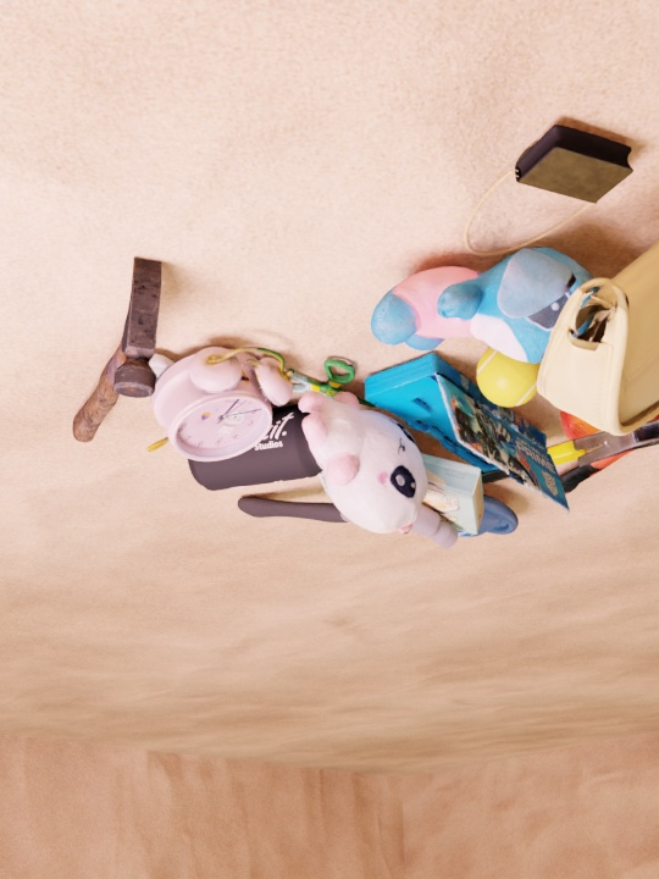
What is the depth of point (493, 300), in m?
0.934
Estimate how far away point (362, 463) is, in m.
1.109
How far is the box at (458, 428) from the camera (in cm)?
120.7
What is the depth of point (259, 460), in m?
1.177
